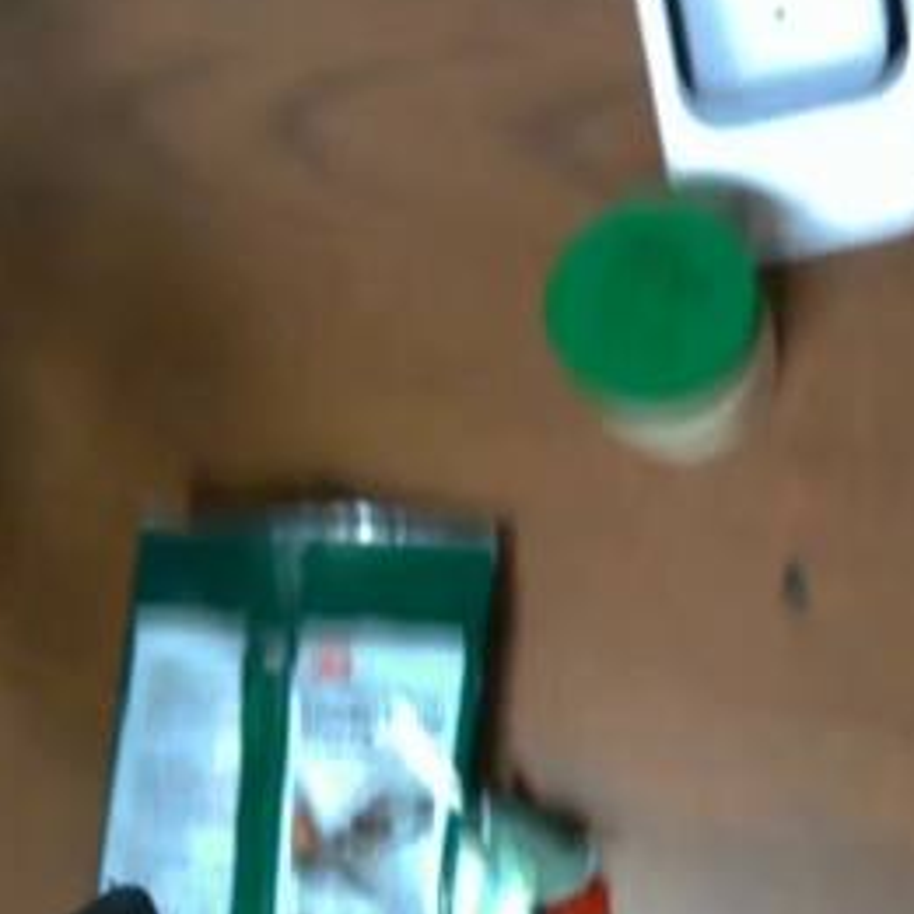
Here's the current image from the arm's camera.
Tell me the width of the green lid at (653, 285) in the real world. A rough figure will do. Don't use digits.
Six centimetres
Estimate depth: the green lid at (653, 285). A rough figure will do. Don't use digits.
Thirty-four centimetres
